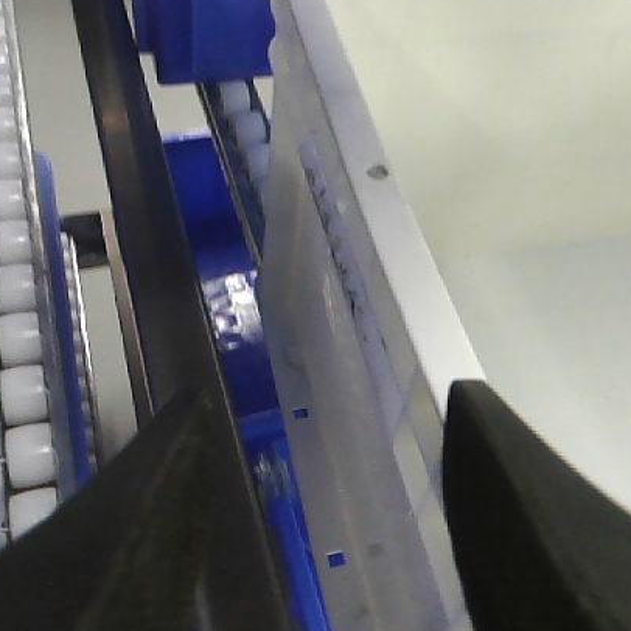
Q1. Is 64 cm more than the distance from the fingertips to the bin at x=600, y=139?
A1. Yes

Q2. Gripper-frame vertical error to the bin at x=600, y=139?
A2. Down: 3.4 cm

